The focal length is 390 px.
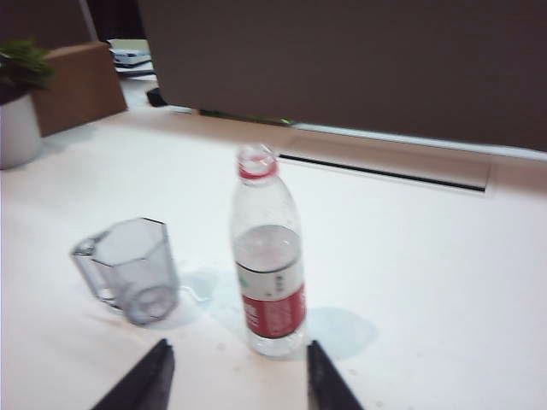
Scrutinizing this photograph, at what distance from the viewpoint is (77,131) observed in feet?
3.233

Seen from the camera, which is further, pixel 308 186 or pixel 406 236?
pixel 308 186

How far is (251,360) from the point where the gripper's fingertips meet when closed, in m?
0.326

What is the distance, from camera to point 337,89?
0.756 m

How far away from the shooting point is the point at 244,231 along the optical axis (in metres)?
0.313

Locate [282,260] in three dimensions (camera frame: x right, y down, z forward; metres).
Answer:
(0.003, 0.047, 0.325)

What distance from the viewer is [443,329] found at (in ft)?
1.333

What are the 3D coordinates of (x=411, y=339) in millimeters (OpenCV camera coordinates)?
(136, 139, 400)

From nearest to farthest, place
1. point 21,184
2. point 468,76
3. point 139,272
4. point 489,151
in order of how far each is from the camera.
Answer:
point 139,272, point 468,76, point 489,151, point 21,184

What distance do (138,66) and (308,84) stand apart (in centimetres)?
90.3

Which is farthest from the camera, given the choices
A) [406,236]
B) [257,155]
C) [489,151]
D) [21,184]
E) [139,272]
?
[21,184]

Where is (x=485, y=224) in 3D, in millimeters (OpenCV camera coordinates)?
(286, 28, 539)

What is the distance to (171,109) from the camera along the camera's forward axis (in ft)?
3.429

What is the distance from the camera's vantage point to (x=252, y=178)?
29.6cm

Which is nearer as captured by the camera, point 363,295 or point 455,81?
point 363,295

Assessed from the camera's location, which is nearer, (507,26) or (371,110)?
(507,26)

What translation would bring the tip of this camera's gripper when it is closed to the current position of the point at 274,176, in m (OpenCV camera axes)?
(0.006, -0.059, 0.208)

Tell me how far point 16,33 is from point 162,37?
0.485 m

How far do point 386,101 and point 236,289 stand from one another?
0.457m

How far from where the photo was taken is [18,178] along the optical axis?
79.5 cm

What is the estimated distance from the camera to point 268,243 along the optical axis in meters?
0.315

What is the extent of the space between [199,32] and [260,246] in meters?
0.682

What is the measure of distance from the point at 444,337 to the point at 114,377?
0.337m

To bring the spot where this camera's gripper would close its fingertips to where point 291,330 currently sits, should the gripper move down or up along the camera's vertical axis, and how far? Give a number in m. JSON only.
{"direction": "down", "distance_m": 0.085}

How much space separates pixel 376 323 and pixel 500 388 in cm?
12.3

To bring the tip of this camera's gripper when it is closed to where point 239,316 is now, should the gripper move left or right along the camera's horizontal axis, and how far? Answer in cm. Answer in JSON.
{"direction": "left", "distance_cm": 3.5}

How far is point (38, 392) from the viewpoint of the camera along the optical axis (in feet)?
1.276
